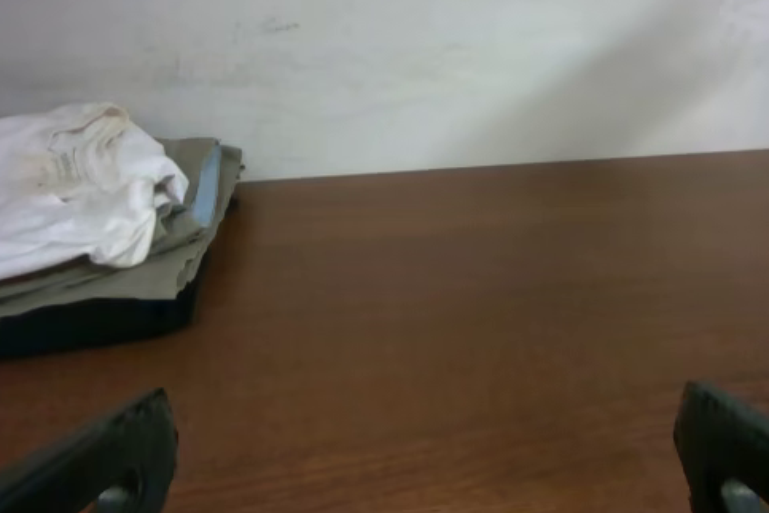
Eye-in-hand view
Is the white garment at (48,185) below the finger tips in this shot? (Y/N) N
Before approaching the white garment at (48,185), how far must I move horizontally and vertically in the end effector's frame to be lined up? 29.2 cm to the left, then 7.0 cm down
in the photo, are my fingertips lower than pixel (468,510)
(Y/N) N
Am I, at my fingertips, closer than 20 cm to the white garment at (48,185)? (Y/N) N
